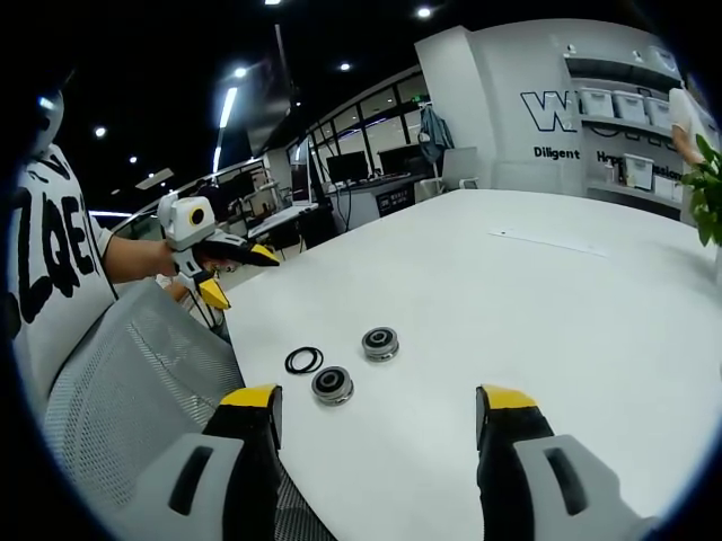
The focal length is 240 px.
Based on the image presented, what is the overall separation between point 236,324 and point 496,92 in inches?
111.94

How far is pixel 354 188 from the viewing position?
2.339 metres

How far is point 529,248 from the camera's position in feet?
1.333

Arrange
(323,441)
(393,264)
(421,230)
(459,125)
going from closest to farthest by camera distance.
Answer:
(323,441)
(393,264)
(421,230)
(459,125)

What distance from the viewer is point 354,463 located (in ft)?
0.502

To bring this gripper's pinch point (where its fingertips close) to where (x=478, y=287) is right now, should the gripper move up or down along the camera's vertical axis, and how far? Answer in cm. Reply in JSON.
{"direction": "up", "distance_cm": 4.6}

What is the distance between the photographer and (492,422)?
97mm

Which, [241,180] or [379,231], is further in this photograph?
[241,180]

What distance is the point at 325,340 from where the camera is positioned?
0.313 meters

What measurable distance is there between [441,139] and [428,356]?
2.503m

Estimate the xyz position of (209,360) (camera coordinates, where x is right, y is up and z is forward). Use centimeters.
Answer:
(-23.9, -12.1, 27.5)

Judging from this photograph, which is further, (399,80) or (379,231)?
(399,80)

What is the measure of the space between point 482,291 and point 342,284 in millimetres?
252

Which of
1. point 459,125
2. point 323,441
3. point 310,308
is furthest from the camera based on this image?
point 459,125

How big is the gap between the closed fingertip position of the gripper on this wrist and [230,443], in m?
0.087

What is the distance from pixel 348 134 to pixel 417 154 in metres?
2.103

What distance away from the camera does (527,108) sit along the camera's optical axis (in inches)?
62.50

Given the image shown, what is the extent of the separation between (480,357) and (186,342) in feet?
1.240

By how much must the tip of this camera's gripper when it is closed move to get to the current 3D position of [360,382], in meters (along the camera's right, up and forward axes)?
(-0.017, -0.050, 0.111)

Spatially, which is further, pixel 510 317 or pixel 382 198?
pixel 382 198

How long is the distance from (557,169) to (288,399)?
143.4 centimetres

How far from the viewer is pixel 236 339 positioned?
35.9 cm

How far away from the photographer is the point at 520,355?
20.7 centimetres

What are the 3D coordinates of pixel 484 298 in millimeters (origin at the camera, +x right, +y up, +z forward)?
(158, -29, 311)

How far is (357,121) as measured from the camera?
3928 millimetres

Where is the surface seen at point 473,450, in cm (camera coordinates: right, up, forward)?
(7.9, -13.6, 13.9)

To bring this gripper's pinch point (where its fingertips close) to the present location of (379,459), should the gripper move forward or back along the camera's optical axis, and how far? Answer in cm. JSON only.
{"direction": "forward", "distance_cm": 2.8}
